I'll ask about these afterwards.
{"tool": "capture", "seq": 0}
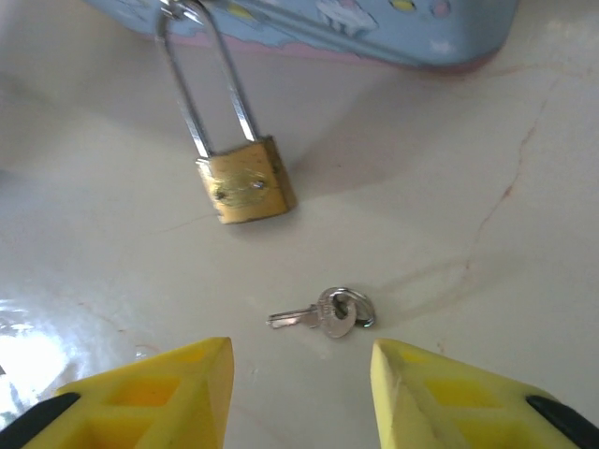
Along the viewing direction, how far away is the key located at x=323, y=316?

12.4 cm

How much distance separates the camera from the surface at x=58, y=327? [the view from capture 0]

19.9 cm

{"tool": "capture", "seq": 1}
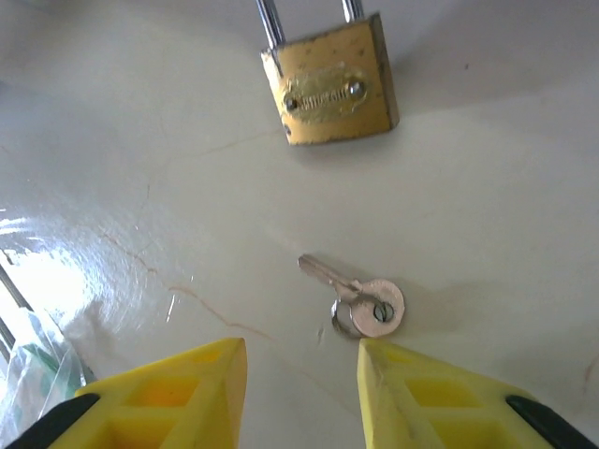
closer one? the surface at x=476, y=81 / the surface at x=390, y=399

the surface at x=390, y=399

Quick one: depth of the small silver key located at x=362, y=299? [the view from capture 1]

10.4 cm

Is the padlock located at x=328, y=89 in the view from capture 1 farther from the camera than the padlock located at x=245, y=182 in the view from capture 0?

nope

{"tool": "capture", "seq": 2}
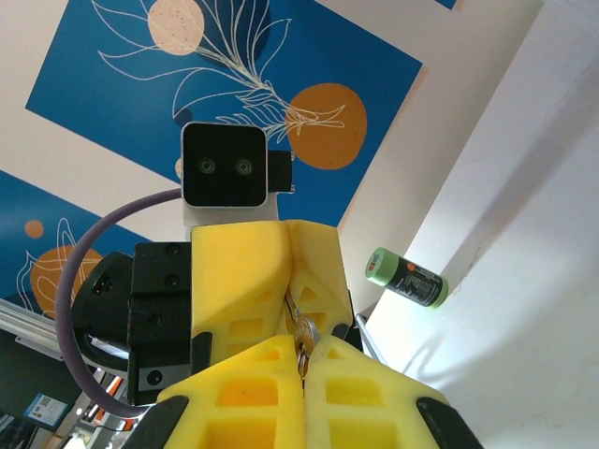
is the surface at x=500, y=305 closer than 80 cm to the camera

yep

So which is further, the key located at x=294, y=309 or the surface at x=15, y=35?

the surface at x=15, y=35

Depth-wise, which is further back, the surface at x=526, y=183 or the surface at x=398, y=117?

the surface at x=398, y=117

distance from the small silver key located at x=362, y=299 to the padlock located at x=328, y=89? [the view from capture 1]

5.7 cm

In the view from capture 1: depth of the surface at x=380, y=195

9.9 cm

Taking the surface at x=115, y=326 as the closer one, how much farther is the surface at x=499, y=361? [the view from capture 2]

15.8 cm

